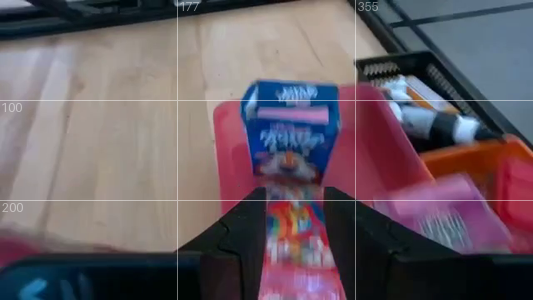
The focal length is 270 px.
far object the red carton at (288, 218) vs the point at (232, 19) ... point at (232, 19)
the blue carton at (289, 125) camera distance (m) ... 0.210
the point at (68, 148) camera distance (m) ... 0.343
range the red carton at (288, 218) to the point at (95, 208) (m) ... 0.223
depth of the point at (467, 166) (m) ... 0.280
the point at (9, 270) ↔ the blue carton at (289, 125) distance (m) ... 0.186
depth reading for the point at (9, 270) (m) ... 0.035
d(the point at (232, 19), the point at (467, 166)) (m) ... 0.438
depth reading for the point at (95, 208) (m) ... 0.297
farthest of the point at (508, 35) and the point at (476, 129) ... point at (508, 35)
